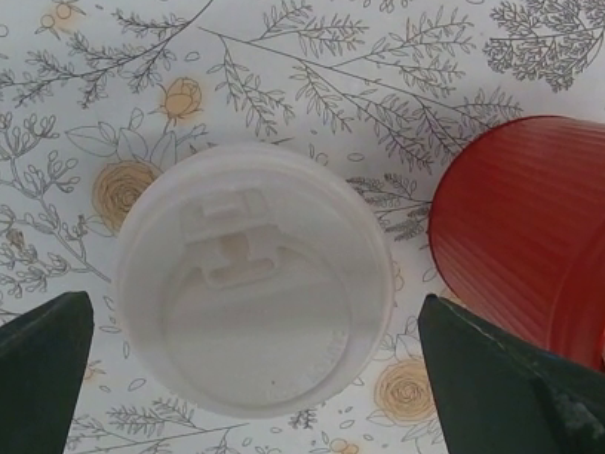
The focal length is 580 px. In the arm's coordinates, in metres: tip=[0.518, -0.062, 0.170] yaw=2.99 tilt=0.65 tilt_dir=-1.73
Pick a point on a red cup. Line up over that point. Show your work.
Red cup: at (550, 211)
Where the gripper would land: (256, 282)
Gap right in the picture ≈ 0.093 m
Gap up in the picture ≈ 0.018 m
Picture right, in the arm's axes = (cos(yaw), sin(yaw)) = (cos(2.99), sin(2.99)) = (-0.989, 0.151)
Picture up, in the arm's axes = (-sin(yaw), cos(yaw)) = (-0.151, -0.989)
Move = gap right × picture right + gap up × picture up = 0.093 × (-0.989, 0.151) + 0.018 × (-0.151, -0.989) = (-0.095, -0.004) m
New position = tip + move = (0.518, -0.062) + (-0.095, -0.004) = (0.423, -0.066) m
Distance to move = √((-0.095)² + (-0.004)²) = 0.095 m
Lined up before moving (within 0.02 m)? 0.095 ≥ 0.02, so no
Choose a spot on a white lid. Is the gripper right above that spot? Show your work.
White lid: at (254, 284)
Where the gripper would land: (256, 282)
Gap right in the picture ≈ -0.001 m
Gap up in the picture ≈ 0.000 m
Picture right, in the arm's axes = (cos(yaw), sin(yaw)) = (cos(2.99), sin(2.99)) = (-0.989, 0.151)
Picture up, in the arm's axes = (-sin(yaw), cos(yaw)) = (-0.151, -0.989)
Move = gap right × picture right + gap up × picture up = -0.001 × (-0.989, 0.151) + 0.000 × (-0.151, -0.989) = (0.001, 0.000) m
New position = tip + move = (0.518, -0.062) + (0.001, 0.000) = (0.519, -0.062) m
Distance to move = √(0.001² + 0.000²) = 0.001 m
Lined up (within 0.02 m)? 0.001 < 0.02, so yes
